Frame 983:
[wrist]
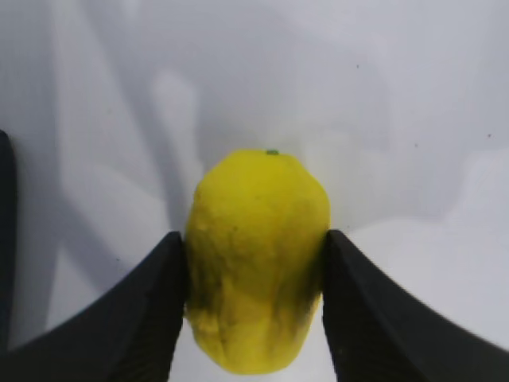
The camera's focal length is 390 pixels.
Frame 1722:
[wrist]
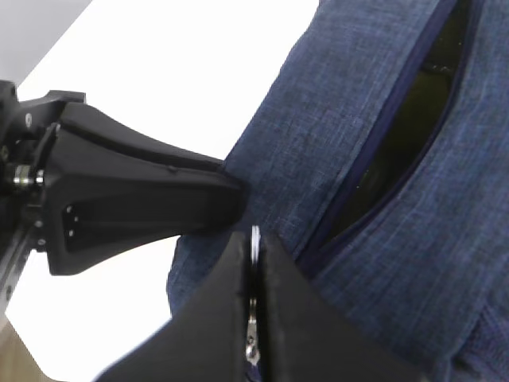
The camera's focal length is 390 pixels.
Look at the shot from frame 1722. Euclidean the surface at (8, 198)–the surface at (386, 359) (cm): 15
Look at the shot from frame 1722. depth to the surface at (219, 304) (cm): 8
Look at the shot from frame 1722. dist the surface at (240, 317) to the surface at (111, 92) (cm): 54
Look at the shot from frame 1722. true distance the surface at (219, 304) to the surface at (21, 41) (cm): 69
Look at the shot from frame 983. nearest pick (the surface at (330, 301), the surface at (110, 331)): surface at (110, 331)
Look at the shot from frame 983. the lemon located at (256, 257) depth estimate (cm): 10
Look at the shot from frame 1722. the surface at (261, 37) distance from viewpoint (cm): 48
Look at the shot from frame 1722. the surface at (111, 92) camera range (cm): 55
